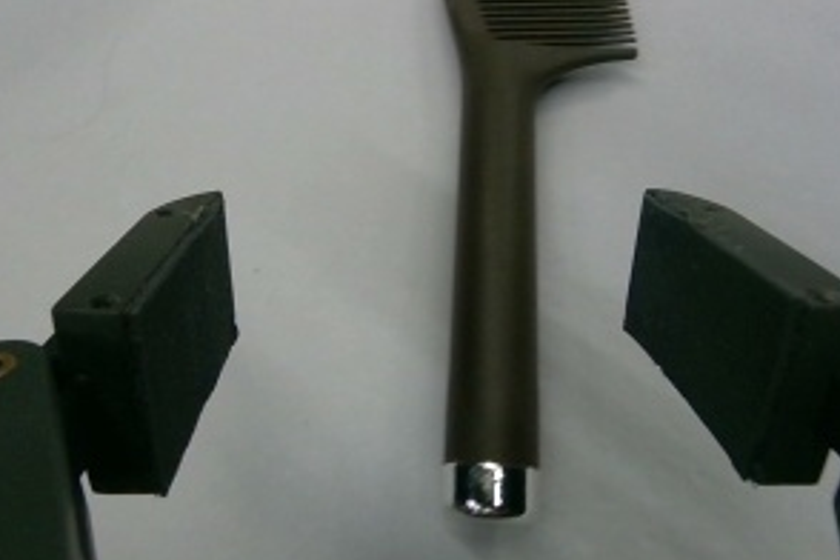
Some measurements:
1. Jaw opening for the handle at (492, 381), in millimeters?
17
